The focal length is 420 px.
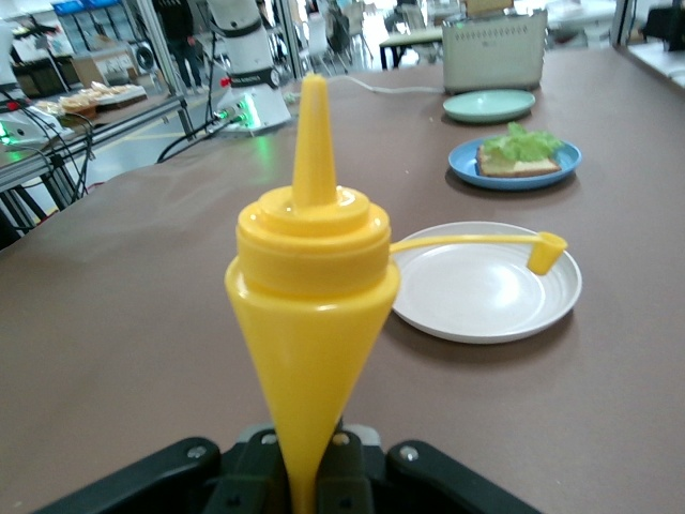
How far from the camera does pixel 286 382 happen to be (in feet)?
0.335

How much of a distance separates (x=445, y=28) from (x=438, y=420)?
102.2cm

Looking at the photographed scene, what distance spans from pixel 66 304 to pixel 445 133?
29.10 inches

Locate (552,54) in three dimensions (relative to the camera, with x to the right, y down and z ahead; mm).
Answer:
(707, -697, 1397)

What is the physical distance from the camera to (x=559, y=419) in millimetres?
300

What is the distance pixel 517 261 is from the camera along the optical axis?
452 millimetres

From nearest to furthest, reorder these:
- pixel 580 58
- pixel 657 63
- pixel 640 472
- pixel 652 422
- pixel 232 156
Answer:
pixel 640 472 → pixel 652 422 → pixel 232 156 → pixel 657 63 → pixel 580 58

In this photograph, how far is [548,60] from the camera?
132.4 centimetres

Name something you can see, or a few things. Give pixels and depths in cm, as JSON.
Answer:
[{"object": "yellow squeeze bottle", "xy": [310, 289], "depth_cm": 9.4}]

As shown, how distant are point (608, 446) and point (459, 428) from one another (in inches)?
3.85

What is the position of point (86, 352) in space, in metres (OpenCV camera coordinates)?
(-0.280, 0.102, 0.443)

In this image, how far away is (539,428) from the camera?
29.7 centimetres

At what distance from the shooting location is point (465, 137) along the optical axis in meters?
0.828

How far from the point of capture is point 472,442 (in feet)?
0.970

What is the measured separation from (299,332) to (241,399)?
29.7 centimetres

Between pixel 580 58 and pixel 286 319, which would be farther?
pixel 580 58

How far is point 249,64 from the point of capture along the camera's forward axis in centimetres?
104.8

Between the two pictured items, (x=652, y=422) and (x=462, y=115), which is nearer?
(x=652, y=422)
